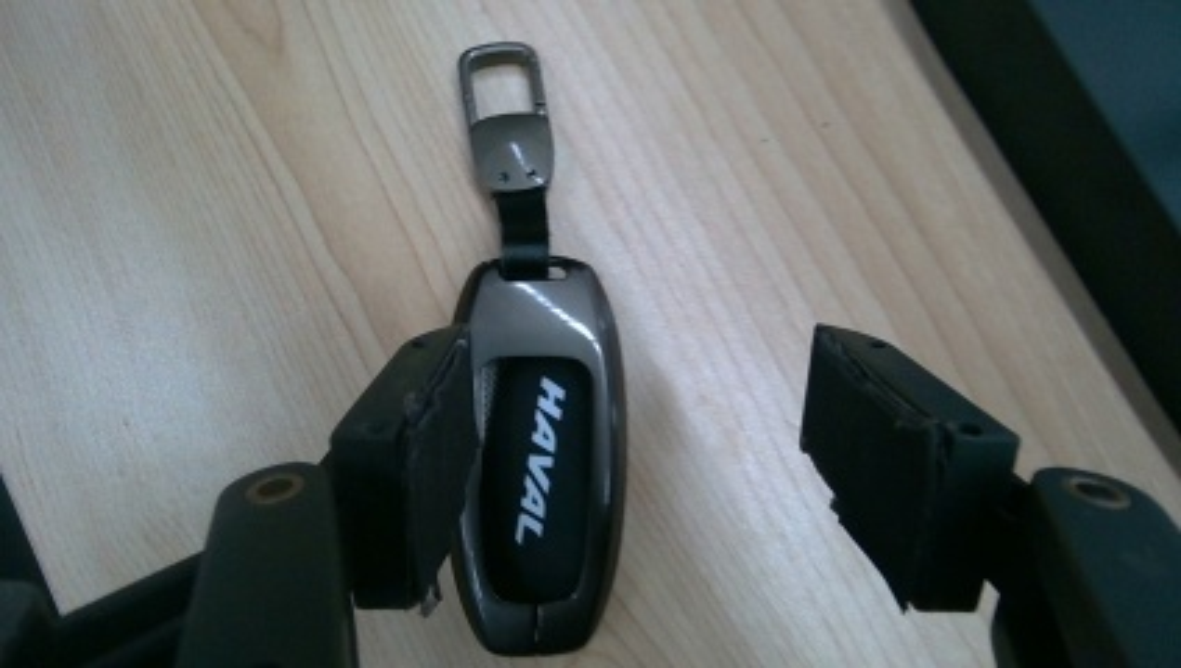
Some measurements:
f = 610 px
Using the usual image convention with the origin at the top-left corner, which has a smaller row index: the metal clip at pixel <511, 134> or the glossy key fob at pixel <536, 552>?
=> The metal clip
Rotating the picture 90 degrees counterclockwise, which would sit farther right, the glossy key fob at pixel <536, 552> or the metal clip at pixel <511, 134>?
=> The glossy key fob
